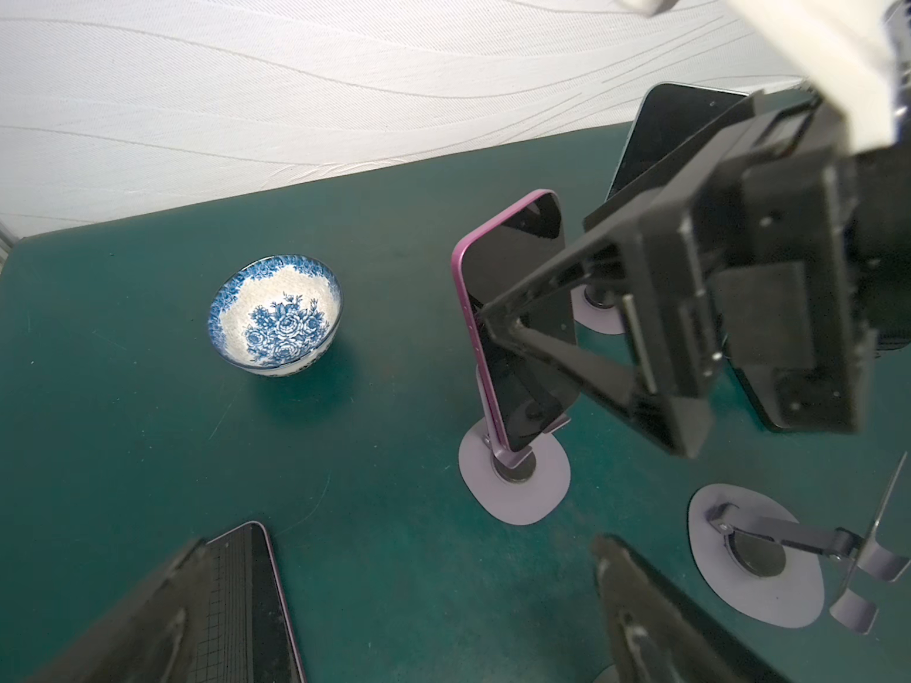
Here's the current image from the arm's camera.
### Which vertical direction in the frame gets the phone stand near [519, 484] over to the bowl near [276, 306]?
up

### Tell me which way the bowl near [276, 306] should move sideways to be centred in the frame.
right

### What horizontal direction, left or right, takes the bowl near [276, 306] to the phone stand near [519, 484] in this picture?
right

### To be at the purple-cased phone near [519, 206], must the phone stand near [519, 484] go farther from the camera or closer to it?
closer

### Looking at the picture, would you say the bowl near [276, 306] is left or right of the purple-cased phone near [519, 206]?
left

### To reach the pink-edged phone near [531, 393], which is stationary, would the bowl near [276, 306] move closer to the camera or farther from the camera?
closer

### I'm trying to figure out the layout here. Is the bowl near [276, 306] on the left or the right of the pink-edged phone near [531, 393] in the photo?
left

